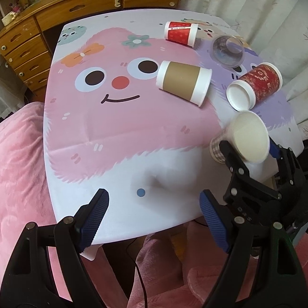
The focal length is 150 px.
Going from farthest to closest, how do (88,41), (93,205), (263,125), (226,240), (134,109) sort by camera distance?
1. (88,41)
2. (134,109)
3. (263,125)
4. (93,205)
5. (226,240)

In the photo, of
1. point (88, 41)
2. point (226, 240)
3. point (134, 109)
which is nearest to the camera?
point (226, 240)

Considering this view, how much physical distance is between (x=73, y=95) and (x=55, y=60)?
6.42 inches

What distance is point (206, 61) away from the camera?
0.30m

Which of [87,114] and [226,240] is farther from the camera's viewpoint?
[87,114]

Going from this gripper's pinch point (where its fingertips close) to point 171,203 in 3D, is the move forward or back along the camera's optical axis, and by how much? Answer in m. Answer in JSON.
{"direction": "forward", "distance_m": 0.088}

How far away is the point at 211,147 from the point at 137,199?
15.0 centimetres

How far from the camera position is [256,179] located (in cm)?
24.5

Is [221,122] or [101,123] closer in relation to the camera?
[101,123]

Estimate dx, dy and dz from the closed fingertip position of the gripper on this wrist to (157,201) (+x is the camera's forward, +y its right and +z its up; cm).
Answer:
(8.7, 0.5, -4.3)

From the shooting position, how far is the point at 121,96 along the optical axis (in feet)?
0.81

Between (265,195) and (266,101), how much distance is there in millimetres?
319

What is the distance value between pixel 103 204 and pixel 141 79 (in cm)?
24.4

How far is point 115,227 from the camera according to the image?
20.3 centimetres

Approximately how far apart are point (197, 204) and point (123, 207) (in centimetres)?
11.9

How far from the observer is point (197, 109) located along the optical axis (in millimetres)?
259

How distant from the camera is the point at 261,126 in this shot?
0.17 m

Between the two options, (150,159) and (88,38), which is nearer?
(150,159)

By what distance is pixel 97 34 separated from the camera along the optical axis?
0.29 meters

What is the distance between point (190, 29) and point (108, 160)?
343 mm

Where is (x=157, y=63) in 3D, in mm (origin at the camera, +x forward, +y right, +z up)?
(275, 6, 200)

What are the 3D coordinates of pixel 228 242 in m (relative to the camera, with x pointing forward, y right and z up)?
(0.062, 0.041, -0.049)

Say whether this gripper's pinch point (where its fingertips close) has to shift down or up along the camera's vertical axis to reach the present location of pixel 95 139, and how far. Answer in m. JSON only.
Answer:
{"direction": "up", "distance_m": 0.055}

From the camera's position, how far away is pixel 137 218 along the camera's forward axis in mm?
210

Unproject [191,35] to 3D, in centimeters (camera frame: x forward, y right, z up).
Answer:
(25.2, 8.8, 28.0)

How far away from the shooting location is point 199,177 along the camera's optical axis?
0.23 m

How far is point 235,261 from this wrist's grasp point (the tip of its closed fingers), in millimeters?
96
